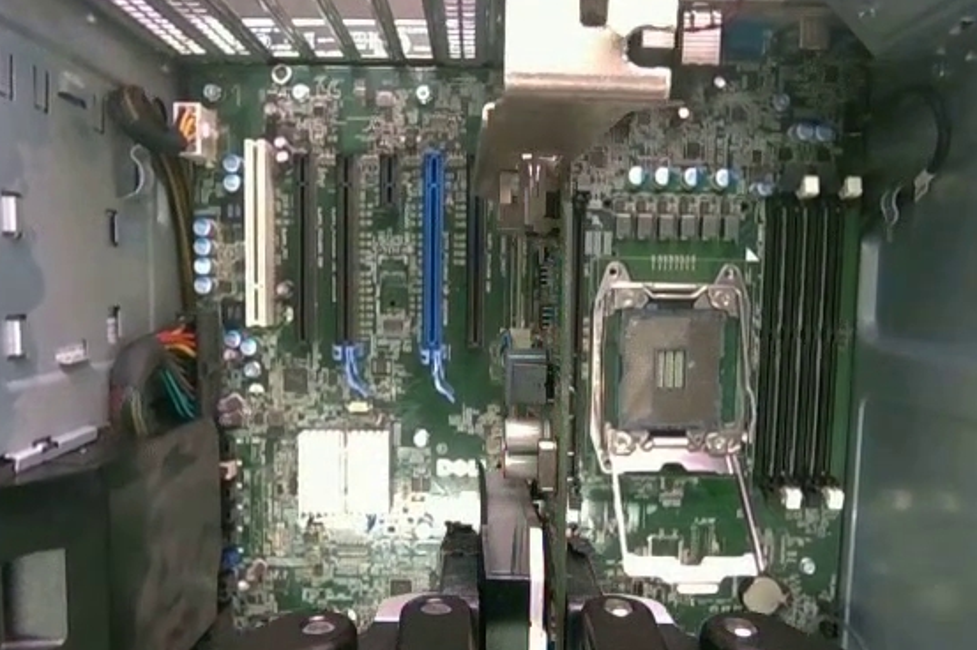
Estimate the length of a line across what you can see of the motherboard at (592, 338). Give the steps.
Real span ≈ 30.1 cm
Endpoints: (225, 342), (849, 336)
Span in pixels = √((849 − 225)² + (342 − 336)²) = 624 px
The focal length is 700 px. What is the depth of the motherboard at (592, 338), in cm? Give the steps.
Depth = focal length × real span / span in pixels = 700 × 30.1 / 624 = 33.8 cm
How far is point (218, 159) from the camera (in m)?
0.33
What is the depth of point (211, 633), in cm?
33.9
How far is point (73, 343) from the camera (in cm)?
24.9
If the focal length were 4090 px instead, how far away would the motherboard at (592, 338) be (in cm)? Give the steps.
Depth = focal length × real span / span in pixels = 4090 × 30.1 / 624 = 197.3 cm
